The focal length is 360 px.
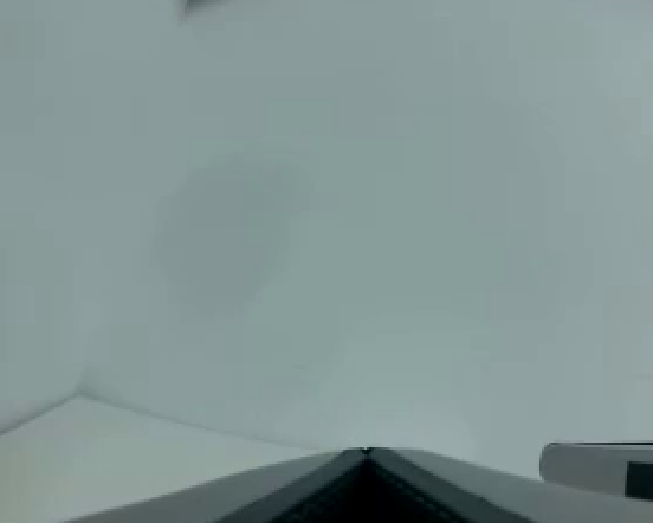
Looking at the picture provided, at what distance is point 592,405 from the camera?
0.658 m

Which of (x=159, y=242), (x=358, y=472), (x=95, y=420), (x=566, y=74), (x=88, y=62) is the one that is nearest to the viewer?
(x=358, y=472)

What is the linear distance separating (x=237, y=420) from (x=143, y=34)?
0.729m

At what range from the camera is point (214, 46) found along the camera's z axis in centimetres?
68.8

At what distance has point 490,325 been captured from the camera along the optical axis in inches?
26.06

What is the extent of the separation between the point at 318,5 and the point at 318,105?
0.260m

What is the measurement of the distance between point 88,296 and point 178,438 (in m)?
0.306

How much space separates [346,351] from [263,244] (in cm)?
24.7

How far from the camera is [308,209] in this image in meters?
0.663

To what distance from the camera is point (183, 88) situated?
67.4cm

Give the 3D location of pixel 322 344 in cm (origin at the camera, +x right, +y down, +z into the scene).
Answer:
(-0.8, 15.1, 64.1)

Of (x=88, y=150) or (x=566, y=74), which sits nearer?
(x=88, y=150)

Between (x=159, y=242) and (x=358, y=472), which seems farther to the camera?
(x=159, y=242)

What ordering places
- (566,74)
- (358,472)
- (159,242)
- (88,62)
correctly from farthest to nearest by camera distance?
(566,74) → (159,242) → (88,62) → (358,472)

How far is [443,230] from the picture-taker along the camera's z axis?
67.5 centimetres

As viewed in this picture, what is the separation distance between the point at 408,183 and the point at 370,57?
0.290 metres

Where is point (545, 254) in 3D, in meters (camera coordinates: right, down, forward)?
(0.471, -0.020, 0.685)

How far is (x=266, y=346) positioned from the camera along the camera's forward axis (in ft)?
2.082

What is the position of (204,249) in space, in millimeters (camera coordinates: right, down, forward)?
(-222, -23, 646)

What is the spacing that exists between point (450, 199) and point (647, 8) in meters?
1.166

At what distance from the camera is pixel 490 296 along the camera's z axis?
26.29 inches

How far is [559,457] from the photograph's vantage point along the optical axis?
0.130 m

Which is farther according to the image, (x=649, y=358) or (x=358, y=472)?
(x=649, y=358)
